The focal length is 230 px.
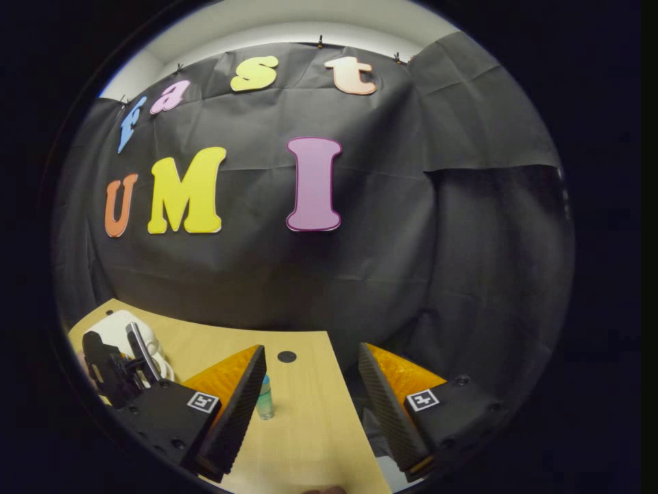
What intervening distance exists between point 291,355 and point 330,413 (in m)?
0.261

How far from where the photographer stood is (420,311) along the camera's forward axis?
0.834 metres

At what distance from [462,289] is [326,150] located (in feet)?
2.388

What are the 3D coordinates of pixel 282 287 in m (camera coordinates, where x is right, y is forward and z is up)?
(-0.153, 0.680, -0.149)

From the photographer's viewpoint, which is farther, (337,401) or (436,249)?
(436,249)

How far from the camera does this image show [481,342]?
0.574 m

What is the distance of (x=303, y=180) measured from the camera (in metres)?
0.606

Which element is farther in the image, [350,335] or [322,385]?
[350,335]

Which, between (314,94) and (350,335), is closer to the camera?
(314,94)

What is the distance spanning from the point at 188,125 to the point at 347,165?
2.005 feet

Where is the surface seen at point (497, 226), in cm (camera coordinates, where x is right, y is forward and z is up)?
(57.7, 56.5, 8.1)

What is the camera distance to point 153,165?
1.792 ft

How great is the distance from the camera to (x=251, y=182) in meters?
0.602

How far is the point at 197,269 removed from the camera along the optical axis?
2.020 ft

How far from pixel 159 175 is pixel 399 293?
3.369 ft

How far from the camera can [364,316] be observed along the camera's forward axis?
29.97 inches

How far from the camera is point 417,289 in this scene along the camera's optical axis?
2.641 ft
